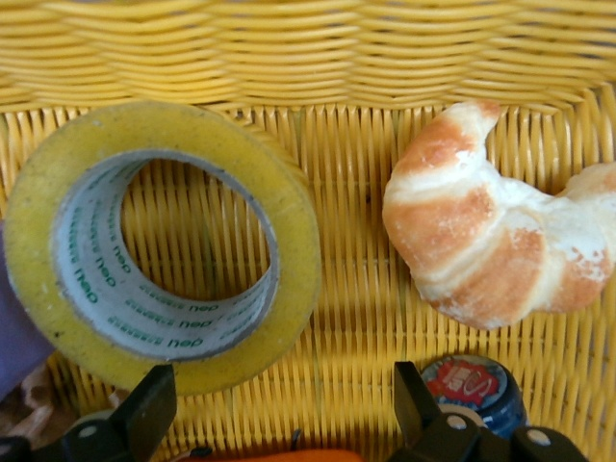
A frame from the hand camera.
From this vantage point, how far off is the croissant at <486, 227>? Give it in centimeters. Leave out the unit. 13.4
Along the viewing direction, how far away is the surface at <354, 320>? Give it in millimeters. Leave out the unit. 193
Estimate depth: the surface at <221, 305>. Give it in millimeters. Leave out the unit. 181
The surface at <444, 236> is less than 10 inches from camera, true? Yes
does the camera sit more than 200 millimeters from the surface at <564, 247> No
